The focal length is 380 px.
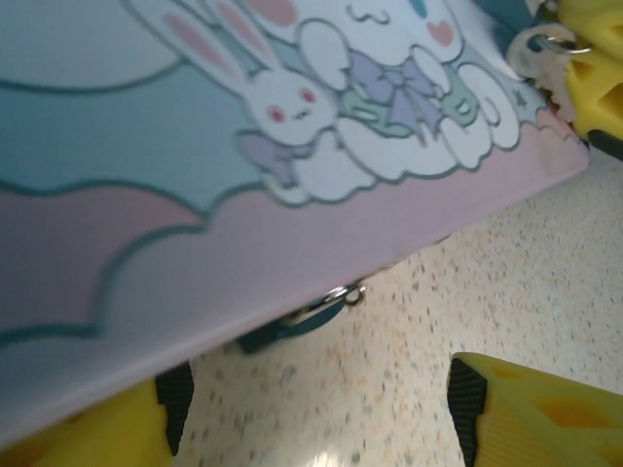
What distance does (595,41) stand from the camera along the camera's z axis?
8.2 centimetres

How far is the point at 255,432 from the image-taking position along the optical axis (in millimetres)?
107

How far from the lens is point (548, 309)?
21.8 centimetres

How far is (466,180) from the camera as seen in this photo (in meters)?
0.077

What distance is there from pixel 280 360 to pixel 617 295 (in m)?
0.289

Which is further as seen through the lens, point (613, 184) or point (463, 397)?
point (613, 184)

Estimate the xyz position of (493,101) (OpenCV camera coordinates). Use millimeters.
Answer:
(43, -31, 90)

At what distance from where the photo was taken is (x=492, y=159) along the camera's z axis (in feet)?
0.274

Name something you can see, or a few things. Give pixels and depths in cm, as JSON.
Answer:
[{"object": "worktop", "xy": [487, 282], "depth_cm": 19.2}]

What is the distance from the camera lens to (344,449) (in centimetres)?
12.1

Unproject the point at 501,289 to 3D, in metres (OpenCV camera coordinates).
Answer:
(0.100, 0.030, 0.198)

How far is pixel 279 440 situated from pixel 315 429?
13mm

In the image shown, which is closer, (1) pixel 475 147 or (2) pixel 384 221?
(2) pixel 384 221

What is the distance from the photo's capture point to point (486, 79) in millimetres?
91

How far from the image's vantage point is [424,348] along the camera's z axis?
0.154 metres

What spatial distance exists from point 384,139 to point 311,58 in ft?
0.062

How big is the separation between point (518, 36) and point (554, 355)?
18.4cm

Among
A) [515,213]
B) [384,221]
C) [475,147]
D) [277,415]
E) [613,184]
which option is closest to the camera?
[384,221]
